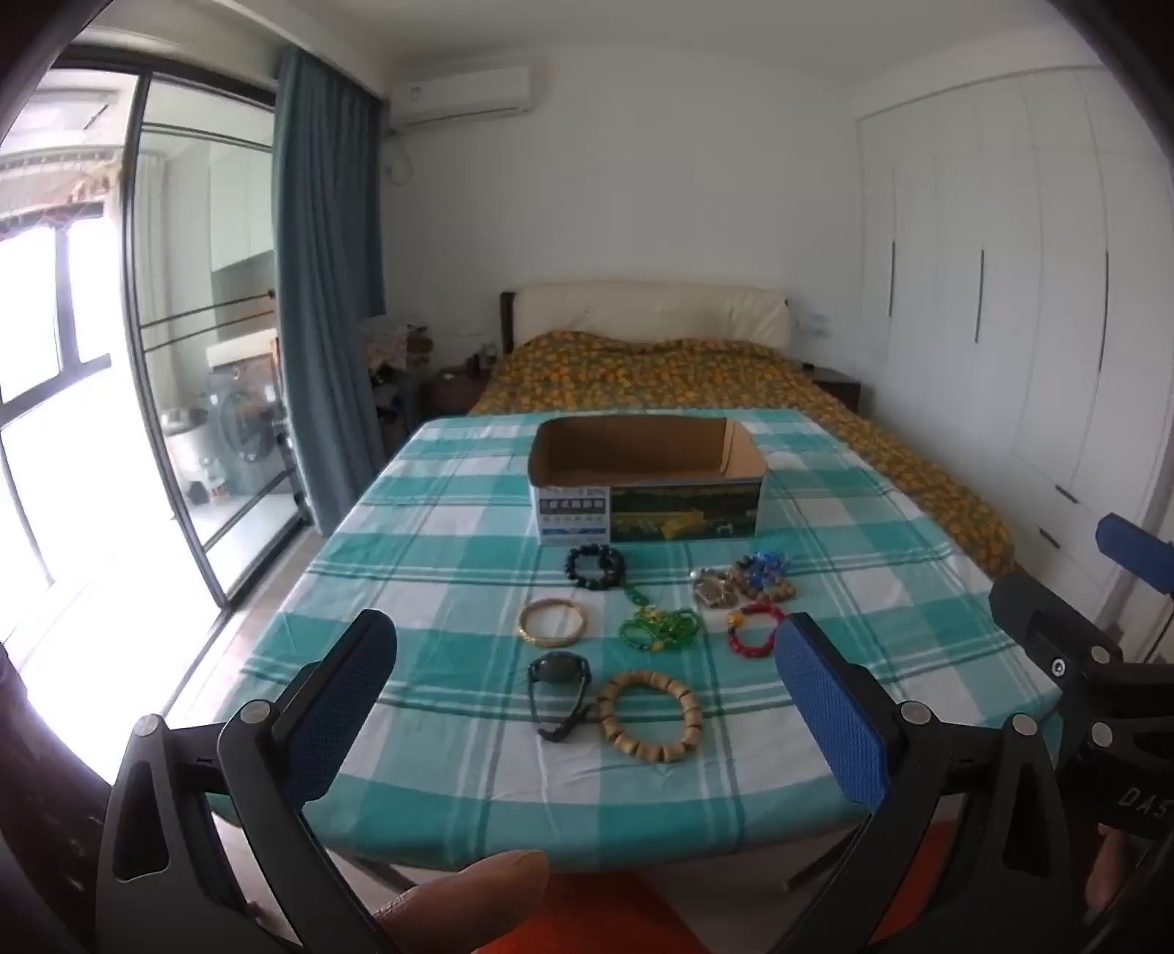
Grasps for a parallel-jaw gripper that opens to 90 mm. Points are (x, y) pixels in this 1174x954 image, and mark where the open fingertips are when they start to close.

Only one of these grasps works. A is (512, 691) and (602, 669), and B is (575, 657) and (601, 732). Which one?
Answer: A

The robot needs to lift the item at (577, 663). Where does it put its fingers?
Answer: [[519, 694], [599, 678]]

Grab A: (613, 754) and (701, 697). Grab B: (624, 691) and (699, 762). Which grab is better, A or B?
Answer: A

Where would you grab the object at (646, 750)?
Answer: [[597, 738], [701, 700]]

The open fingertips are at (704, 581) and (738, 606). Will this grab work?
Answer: Yes

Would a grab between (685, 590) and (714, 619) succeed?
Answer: No

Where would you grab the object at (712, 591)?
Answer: [[697, 581], [735, 610]]

